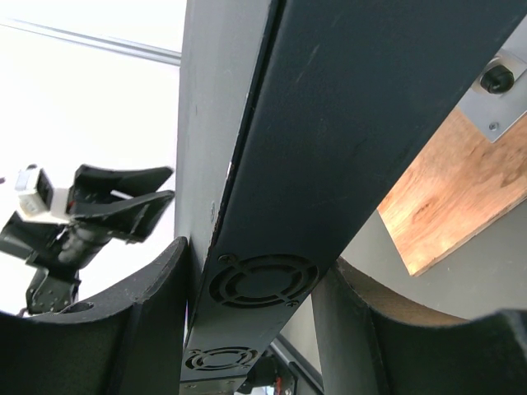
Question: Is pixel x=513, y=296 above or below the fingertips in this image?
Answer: below

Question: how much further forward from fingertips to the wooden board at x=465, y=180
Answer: about 15.7 centimetres

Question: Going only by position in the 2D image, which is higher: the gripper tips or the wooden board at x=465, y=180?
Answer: the wooden board at x=465, y=180

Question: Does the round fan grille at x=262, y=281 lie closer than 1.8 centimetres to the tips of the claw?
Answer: no

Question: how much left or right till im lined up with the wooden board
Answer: 22.3 centimetres right

